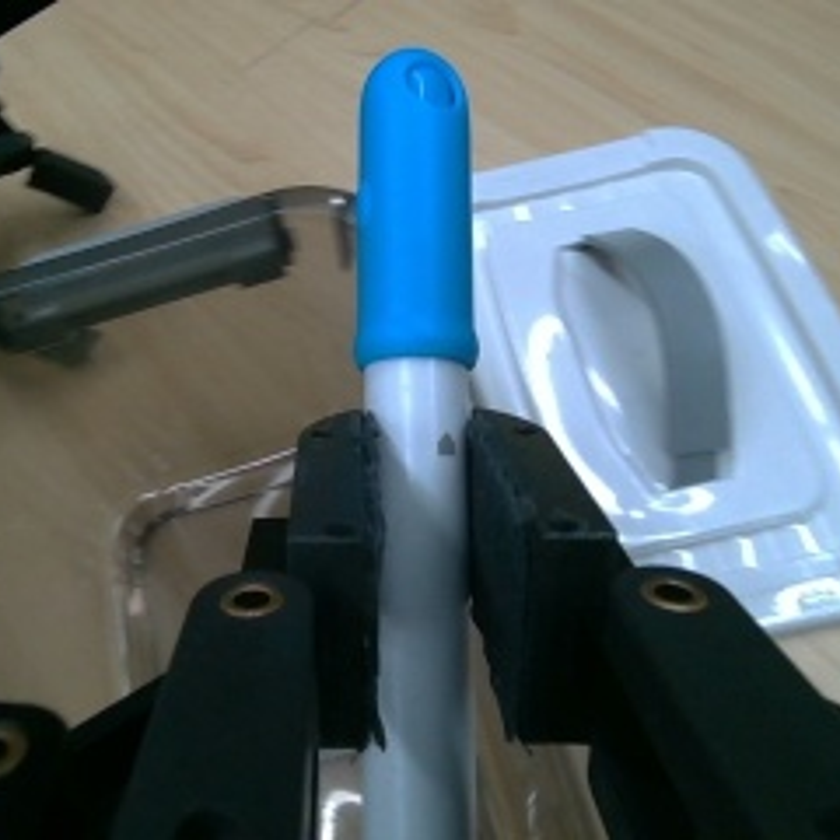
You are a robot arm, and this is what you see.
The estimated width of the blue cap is 0.018 metres.
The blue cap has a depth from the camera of 0.113 metres.
